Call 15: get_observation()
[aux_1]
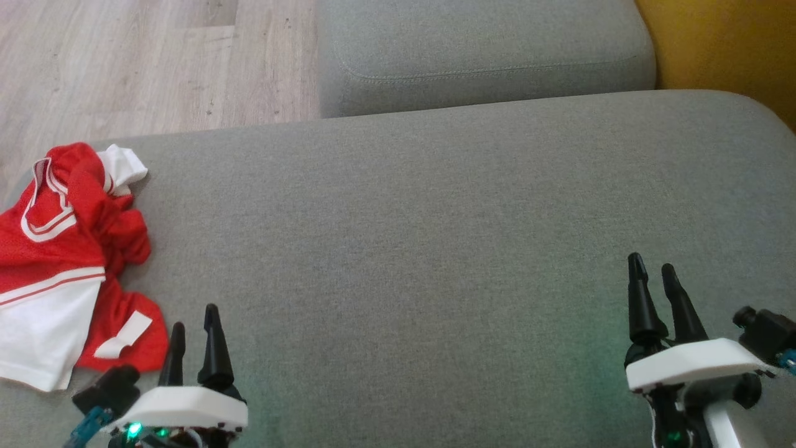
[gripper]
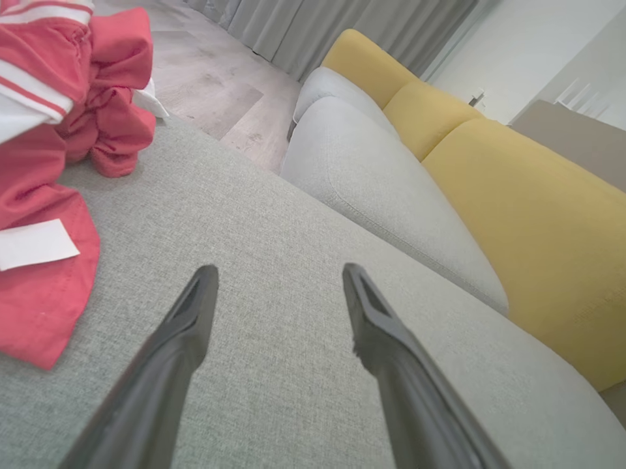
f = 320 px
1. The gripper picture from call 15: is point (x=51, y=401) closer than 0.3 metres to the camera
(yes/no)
Yes.
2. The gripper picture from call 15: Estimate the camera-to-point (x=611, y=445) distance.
0.420 metres.
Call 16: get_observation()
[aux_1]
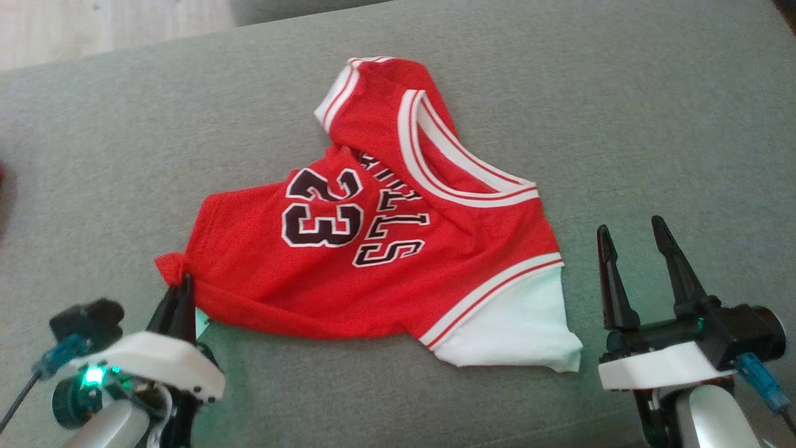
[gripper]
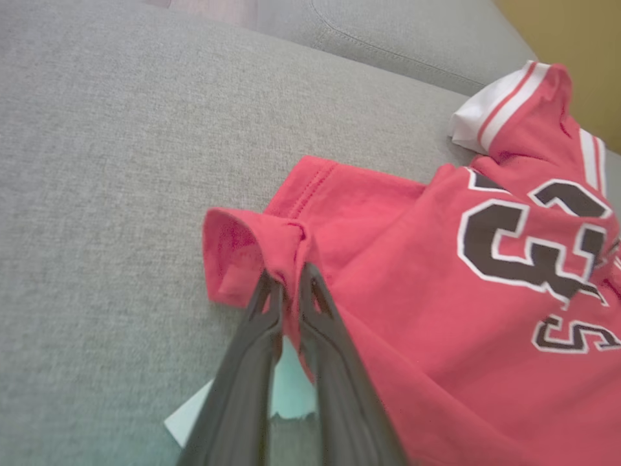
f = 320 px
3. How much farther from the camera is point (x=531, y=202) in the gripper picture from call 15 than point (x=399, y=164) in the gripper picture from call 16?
0.747 metres.
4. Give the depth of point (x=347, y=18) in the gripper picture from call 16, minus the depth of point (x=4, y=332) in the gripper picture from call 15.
0.348 metres.
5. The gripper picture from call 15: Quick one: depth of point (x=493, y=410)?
0.287 metres.
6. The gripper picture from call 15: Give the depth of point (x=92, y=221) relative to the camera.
0.172 metres.
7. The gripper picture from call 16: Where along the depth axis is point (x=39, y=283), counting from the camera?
0.111 metres.
